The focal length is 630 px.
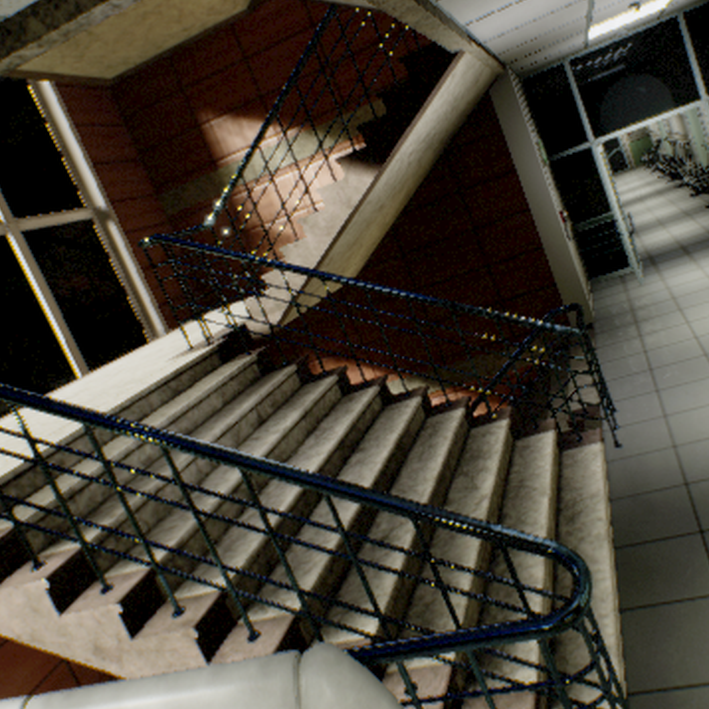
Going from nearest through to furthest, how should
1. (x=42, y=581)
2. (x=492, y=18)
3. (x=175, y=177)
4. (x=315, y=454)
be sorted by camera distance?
(x=42, y=581) < (x=315, y=454) < (x=492, y=18) < (x=175, y=177)

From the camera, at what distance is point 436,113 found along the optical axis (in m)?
5.51

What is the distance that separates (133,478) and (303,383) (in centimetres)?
164

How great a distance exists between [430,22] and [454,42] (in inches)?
34.2

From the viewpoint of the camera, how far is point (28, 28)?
207 centimetres

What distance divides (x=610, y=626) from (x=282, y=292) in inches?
154

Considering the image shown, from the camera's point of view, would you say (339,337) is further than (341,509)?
Yes

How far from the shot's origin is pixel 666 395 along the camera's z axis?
5.06m

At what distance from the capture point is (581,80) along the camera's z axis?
841 centimetres

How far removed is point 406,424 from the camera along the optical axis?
14.5 feet

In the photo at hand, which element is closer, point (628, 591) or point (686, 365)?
point (628, 591)

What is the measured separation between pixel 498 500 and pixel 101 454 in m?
2.27

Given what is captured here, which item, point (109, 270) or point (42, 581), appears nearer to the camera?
point (42, 581)

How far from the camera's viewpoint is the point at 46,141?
25.5ft

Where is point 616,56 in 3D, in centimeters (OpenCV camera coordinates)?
(370, -420, 815)

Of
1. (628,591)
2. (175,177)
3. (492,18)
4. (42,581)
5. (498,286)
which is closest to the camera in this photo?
(42,581)

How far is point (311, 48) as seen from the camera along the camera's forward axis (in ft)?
16.6

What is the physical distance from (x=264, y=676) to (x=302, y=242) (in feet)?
13.0

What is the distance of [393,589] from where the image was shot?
9.87 feet

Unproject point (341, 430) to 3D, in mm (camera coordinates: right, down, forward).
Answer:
(-56, 476, 4257)

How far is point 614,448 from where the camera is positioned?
183 inches

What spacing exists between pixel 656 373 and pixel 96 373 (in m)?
5.56

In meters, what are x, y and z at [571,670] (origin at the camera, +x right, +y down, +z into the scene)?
(0.96, 1.36, 2.80)
